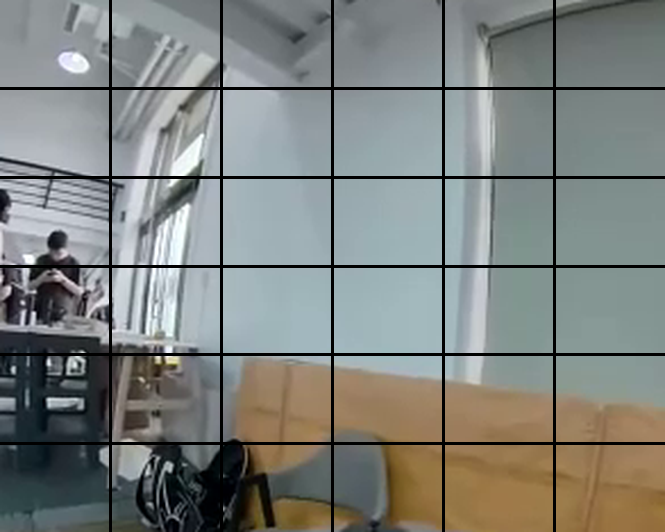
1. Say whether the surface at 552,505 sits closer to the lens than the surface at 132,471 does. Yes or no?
Yes
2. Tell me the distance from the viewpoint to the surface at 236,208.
2.29 m
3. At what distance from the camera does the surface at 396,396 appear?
1.05 m
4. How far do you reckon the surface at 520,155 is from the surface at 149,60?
5.90 m
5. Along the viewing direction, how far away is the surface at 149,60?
4.94 m
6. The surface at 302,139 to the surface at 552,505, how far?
1.95 m
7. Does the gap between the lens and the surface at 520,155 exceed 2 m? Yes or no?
No
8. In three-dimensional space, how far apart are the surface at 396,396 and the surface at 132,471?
1.63 m
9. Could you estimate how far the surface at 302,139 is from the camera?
1.89 m
